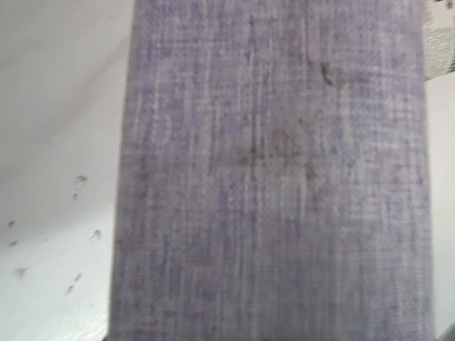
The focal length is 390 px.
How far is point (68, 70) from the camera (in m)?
0.173
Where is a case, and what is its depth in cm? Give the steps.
Location: (270, 136)
Edges: (121, 144), (427, 146)
Span in the image = sqrt((427 - 121)^2 + (146 - 144)^2) = 306 px
True span: about 5.7 cm
Distance = focal length * true span / span in the image = 390 * 5.7 / 306 = 7.3 cm
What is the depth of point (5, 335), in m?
0.155
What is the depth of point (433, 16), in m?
0.274
